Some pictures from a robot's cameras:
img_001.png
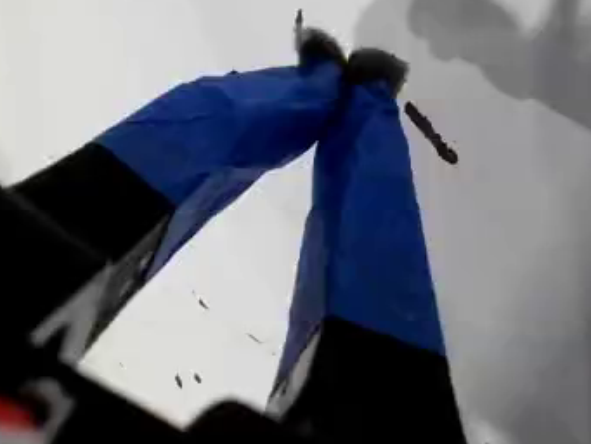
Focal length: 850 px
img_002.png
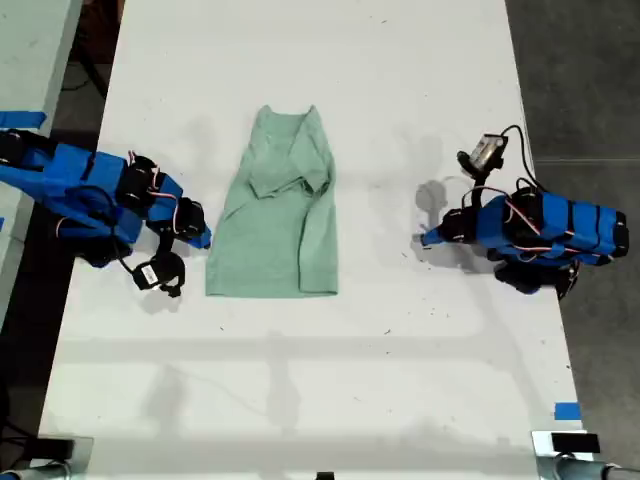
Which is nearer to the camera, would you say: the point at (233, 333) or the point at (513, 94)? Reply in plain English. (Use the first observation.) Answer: Pretty sure it's the point at (513, 94).
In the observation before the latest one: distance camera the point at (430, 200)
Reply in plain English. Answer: 0.196 m or so.
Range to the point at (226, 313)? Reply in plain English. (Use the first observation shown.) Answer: Around 0.257 m.
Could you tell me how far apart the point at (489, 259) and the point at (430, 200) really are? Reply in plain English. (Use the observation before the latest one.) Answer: It's about 0.019 m.
